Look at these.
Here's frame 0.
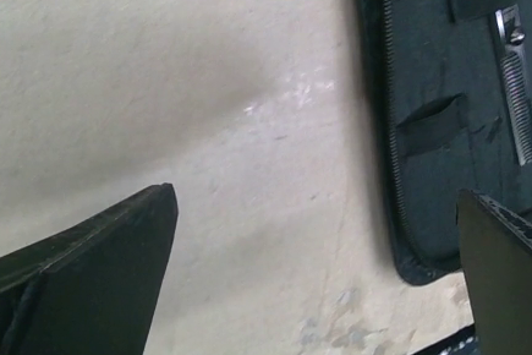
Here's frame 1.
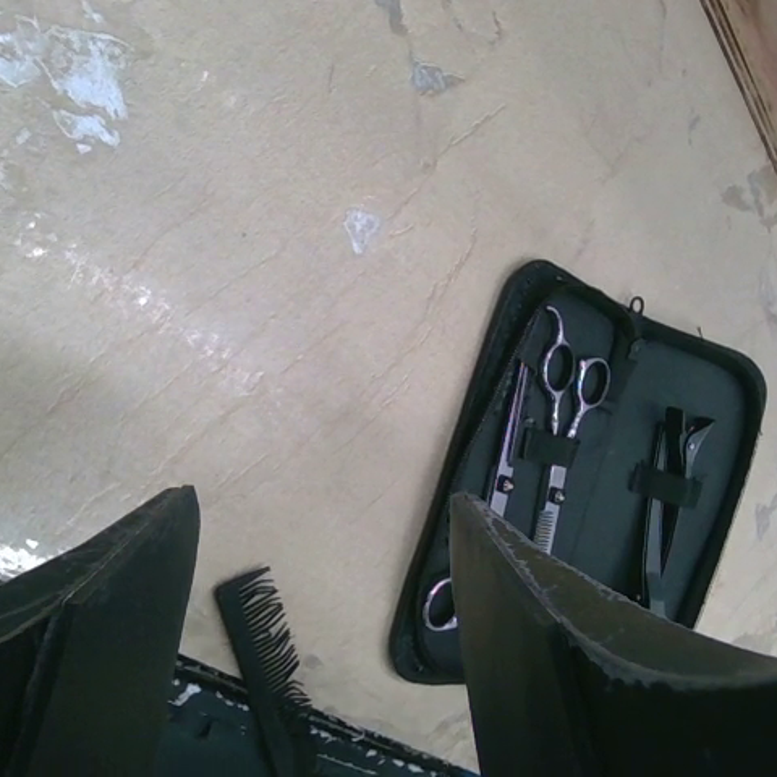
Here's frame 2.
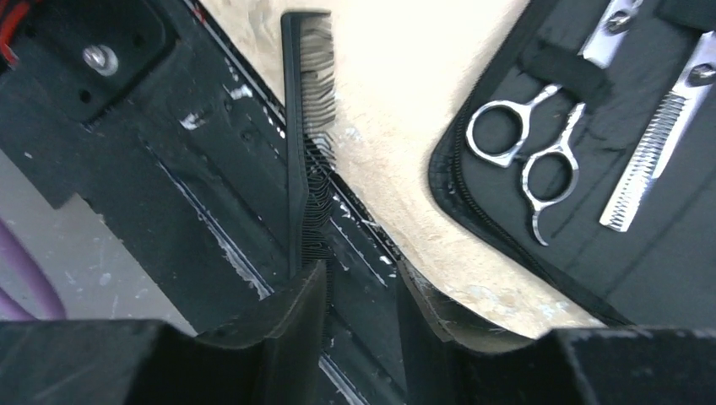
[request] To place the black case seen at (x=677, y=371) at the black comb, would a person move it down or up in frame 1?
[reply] down
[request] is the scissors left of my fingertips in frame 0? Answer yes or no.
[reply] no
